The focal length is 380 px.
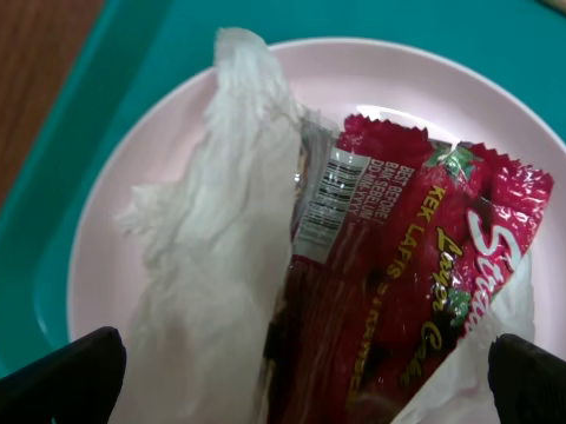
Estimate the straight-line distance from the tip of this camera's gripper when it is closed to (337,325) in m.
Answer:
0.01

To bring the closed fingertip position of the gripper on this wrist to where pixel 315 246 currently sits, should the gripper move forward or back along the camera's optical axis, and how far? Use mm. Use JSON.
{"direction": "forward", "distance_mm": 17}

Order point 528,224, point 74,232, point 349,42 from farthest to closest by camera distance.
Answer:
point 74,232, point 349,42, point 528,224

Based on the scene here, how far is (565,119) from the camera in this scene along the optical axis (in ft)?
0.43

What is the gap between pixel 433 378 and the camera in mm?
95

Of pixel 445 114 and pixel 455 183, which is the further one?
pixel 445 114

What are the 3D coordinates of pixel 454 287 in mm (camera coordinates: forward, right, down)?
(92, 43, 19)

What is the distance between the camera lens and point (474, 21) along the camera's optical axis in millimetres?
136

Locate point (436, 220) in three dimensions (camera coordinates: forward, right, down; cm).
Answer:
(9.5, 3.9, 0.2)

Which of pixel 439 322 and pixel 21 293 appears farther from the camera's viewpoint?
pixel 21 293

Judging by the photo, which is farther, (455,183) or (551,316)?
(551,316)

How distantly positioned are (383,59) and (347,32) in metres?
0.03

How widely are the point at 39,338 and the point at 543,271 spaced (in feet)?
0.68

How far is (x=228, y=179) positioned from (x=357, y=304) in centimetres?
6.2

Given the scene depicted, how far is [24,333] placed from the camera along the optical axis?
0.564 ft

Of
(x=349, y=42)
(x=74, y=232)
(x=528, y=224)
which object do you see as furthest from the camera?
(x=74, y=232)

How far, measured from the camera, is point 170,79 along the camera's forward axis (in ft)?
0.53

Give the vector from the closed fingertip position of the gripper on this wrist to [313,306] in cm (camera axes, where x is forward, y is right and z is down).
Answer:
(1.4, 0.3, -0.7)

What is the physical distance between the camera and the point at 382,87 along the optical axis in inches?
5.32

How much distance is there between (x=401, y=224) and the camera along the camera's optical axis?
9.8 centimetres

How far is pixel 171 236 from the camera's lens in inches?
5.50

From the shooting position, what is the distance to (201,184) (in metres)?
0.14

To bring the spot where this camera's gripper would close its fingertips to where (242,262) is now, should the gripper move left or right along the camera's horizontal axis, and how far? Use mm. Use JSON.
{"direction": "left", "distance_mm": 19}

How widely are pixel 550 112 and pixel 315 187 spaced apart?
93 mm

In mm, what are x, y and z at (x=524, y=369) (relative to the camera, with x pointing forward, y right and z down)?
(78, 52, 34)

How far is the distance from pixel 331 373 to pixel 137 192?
97 mm

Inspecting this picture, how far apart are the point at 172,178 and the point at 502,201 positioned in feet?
0.37
